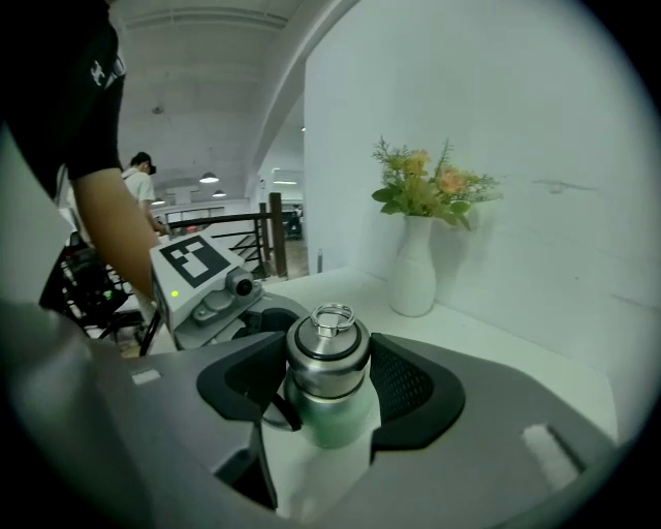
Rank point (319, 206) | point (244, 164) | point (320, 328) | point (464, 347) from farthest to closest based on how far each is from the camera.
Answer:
1. point (244, 164)
2. point (319, 206)
3. point (464, 347)
4. point (320, 328)

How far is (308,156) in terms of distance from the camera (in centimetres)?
78.2

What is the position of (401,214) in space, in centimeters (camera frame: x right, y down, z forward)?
(19.0, -12.0, 39.2)

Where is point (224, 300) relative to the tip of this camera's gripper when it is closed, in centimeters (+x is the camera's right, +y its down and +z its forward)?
(-9.2, -1.4, 1.9)

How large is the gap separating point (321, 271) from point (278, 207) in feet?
5.213

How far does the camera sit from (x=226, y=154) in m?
3.474

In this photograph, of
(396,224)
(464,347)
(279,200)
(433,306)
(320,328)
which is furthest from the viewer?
(279,200)

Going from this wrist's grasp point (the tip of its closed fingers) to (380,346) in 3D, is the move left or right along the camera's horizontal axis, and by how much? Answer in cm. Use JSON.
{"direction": "right", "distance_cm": 3.4}

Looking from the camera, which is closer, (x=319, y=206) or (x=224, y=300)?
(x=224, y=300)

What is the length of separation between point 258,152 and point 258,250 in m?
1.817

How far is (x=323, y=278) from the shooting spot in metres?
0.510

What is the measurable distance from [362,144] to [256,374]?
60.8 cm

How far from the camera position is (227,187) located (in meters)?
4.198

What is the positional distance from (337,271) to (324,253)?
24.0 centimetres

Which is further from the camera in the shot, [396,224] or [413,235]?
[396,224]

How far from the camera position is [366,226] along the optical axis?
1.688ft

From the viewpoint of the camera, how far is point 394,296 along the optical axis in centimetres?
32.2

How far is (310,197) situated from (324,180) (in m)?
0.180

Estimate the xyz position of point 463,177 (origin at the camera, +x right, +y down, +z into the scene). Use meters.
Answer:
(0.205, -0.126, 0.181)

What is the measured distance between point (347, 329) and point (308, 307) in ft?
0.927

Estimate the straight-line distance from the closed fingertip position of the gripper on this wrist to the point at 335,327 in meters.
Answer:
0.031

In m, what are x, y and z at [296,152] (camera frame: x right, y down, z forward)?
(-0.957, -2.990, 3.831)

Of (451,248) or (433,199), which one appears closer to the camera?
(433,199)

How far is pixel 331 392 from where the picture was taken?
0.071 meters

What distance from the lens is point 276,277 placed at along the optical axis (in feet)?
7.473

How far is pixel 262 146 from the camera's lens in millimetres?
2132

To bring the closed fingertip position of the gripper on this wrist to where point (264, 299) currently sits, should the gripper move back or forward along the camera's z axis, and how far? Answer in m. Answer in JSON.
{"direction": "forward", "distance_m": 0.063}
